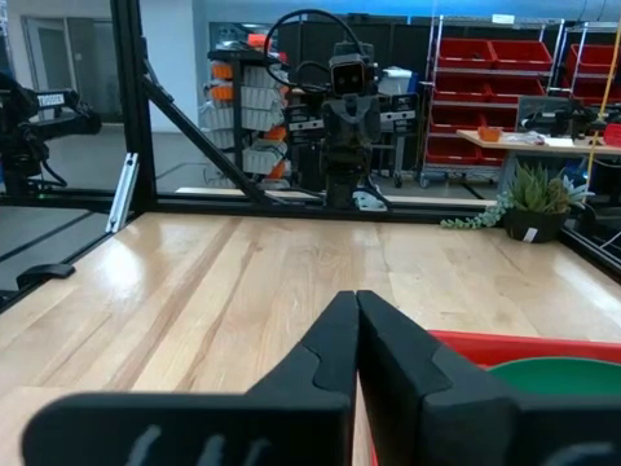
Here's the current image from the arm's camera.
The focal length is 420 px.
**Question:** The point at <184, 33> or the point at <454, 356>: which one is nearer the camera? Answer in a sentence.
**Answer:** It's the point at <454, 356>.

**Question:** Measure the point at <164, 214> to the point at <184, 33>, straight line. Answer in a sentence.
**Answer:** That's roughly 445.4 centimeters.

**Question:** How much further from the camera does the point at <153, 326> appear to be than the point at <419, 363>? Answer in a sentence.
**Answer:** The point at <153, 326> is farther by 35.7 centimeters.

